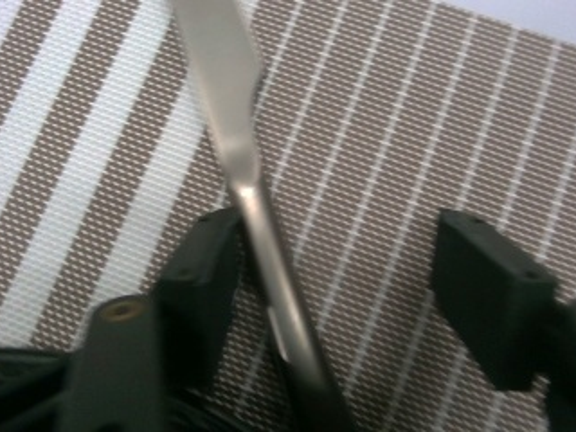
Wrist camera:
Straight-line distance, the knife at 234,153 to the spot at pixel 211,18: 4.3 centimeters.
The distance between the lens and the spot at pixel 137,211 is 11.1 centimeters.
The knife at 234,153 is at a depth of 11.0 centimeters.
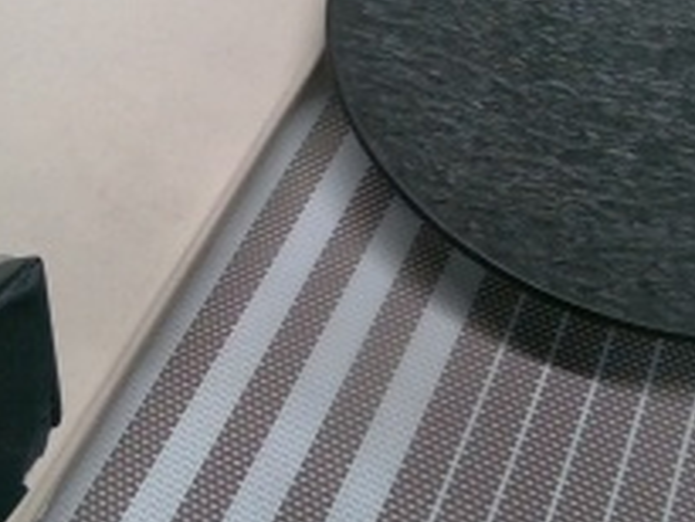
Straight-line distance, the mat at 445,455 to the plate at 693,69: 14.2 centimeters.
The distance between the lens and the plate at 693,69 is 22.7 centimeters.
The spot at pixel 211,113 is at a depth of 23.7 centimeters.
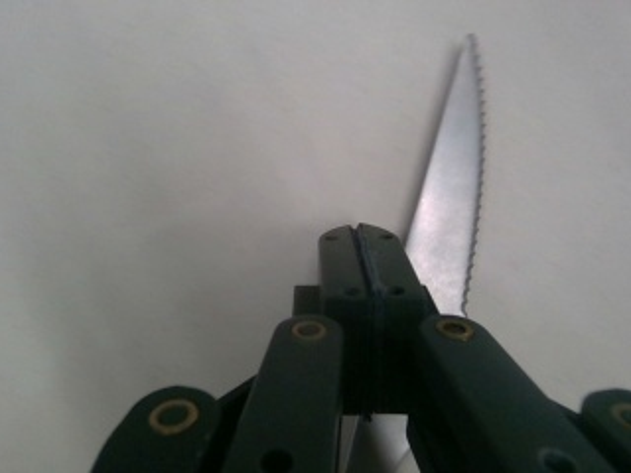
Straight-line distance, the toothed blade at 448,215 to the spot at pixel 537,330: 3.6 centimeters.
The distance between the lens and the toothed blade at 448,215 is 11.1 centimeters.
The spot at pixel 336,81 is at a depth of 11.6 centimeters.
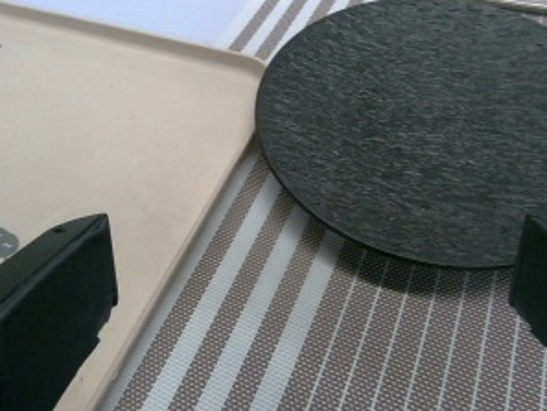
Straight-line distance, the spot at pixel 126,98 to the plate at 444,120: 21.6 centimeters.
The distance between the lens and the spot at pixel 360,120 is 24.4 centimeters.
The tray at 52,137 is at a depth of 27.2 centimeters.
